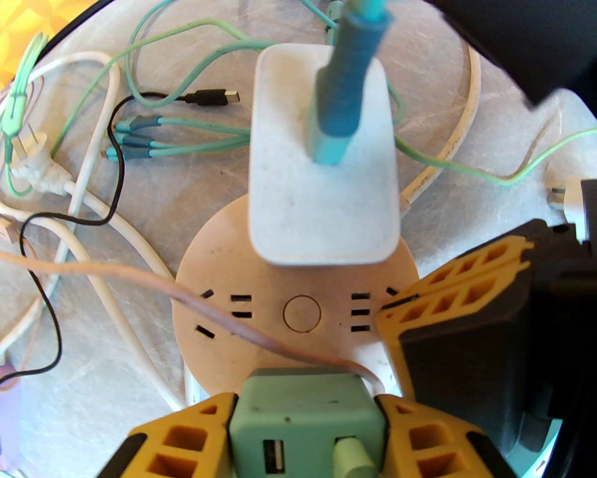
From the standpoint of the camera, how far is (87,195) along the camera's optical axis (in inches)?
5.56

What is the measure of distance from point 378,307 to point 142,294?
11.6cm

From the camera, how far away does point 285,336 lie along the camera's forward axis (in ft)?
0.371

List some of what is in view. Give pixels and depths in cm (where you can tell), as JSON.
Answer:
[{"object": "green plug", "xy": [303, 419], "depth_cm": 6.6}, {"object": "teal connector", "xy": [345, 93], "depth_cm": 4.7}, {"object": "round beige socket", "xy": [335, 326], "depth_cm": 11.4}, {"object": "pale pink cable", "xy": [140, 279]}, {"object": "grey table", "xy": [187, 187], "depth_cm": 14.9}, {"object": "white adapter", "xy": [322, 200], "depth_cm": 6.1}]

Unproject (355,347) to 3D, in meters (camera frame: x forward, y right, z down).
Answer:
(0.114, 0.022, 0.037)

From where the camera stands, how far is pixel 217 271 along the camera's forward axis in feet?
0.363

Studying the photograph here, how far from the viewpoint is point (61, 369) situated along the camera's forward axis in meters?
0.144

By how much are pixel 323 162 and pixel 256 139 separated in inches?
0.57

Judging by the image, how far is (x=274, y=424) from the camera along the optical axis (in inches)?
2.57

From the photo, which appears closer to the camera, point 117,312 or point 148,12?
point 117,312

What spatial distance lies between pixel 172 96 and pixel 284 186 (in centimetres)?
13.3

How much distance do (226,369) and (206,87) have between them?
0.468ft

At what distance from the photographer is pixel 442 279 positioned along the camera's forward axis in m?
0.101

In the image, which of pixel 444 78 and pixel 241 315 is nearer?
pixel 241 315

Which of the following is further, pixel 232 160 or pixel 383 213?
pixel 232 160

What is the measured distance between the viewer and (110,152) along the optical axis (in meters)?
0.140

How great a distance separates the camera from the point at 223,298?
11.1 cm

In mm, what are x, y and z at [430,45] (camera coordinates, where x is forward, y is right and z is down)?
(153, 85, -131)
